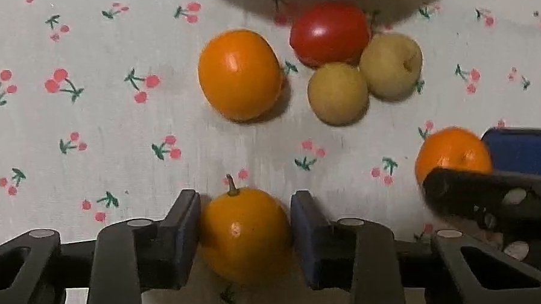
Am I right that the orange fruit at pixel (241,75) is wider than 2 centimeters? yes
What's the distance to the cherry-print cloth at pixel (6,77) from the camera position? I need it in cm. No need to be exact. 19 centimeters
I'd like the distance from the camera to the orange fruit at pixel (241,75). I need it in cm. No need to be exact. 17 centimeters
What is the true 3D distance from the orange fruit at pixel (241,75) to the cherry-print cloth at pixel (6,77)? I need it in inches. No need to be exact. 4 inches
